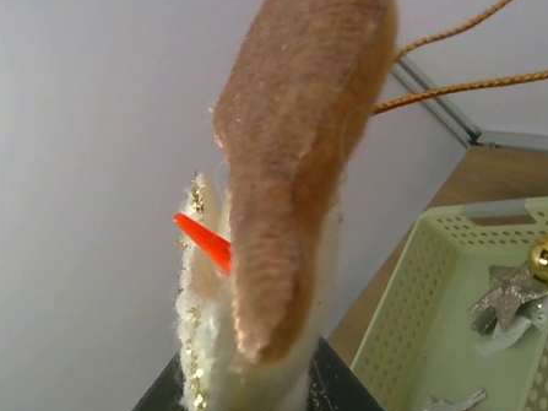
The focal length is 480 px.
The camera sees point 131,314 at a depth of 72.3 cm.
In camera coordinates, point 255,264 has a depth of 6.5 cm.
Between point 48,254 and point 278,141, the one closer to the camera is point 278,141.
